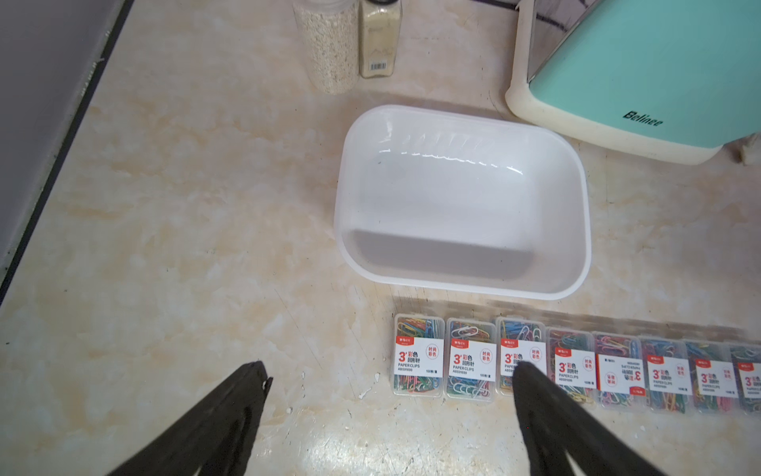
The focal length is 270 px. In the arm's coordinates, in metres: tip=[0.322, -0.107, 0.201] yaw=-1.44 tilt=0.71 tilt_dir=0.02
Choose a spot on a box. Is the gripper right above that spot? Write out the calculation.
Box: at (452, 287)
Spot straight below the gripper: (365, 326)
Error right in the picture ≈ 0.084 m
Error up in the picture ≈ 0.036 m
Picture right, in the arm's axes = (cos(yaw), sin(yaw)) = (cos(-1.44), sin(-1.44)) = (0.130, -0.991)
Picture up, in the arm's axes = (-sin(yaw), cos(yaw)) = (0.991, 0.130)
Move = error right × picture right + error up × picture up = 0.084 × (0.130, -0.991) + 0.036 × (0.991, 0.130) = (0.047, -0.079) m
Goal = tip + move = (0.322, -0.107) + (0.047, -0.079) = (0.369, -0.186) m
Distance to move = √(0.047² + (-0.079)²) = 0.092 m
Lined up (within 0.02 m)? 0.092 ≥ 0.02, so no
